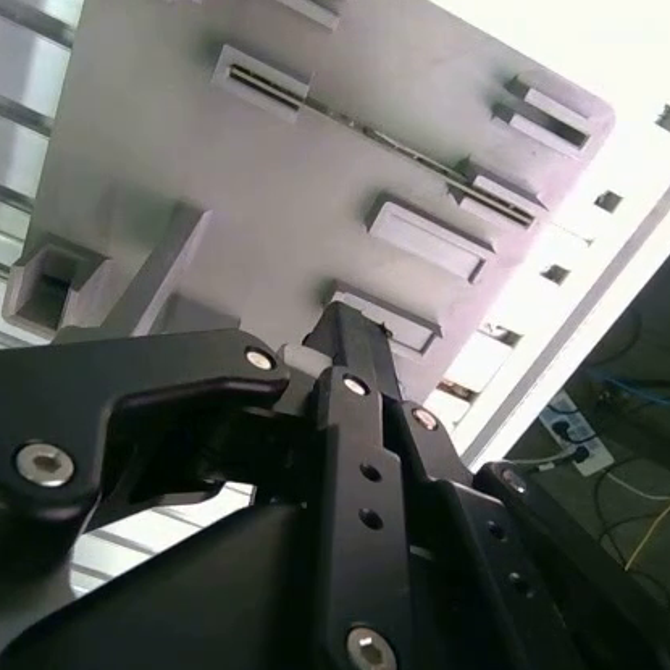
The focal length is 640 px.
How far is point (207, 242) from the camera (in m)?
0.301
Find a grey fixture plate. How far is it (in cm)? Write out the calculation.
Location: (150, 138)
Opposite edges: (68, 69), (532, 238)
Size in pixels = sqrt((532 - 68)^2 + (238 - 69)^2) = 494 px
True size ≈ 21.6 cm
Distance from the camera = focal length * true size / size in pixels = 640 * 21.6 / 494 = 28.0 cm
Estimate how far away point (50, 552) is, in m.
0.073
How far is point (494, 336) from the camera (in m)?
0.333
